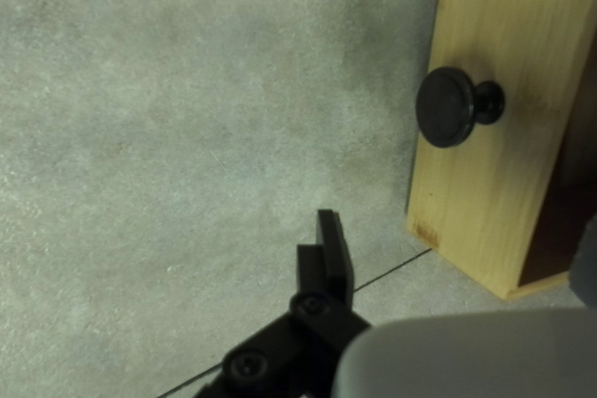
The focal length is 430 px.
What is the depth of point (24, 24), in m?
0.144
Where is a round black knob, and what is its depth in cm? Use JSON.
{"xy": [455, 104], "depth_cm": 16.0}
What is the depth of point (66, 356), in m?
0.203
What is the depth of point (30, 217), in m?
0.171
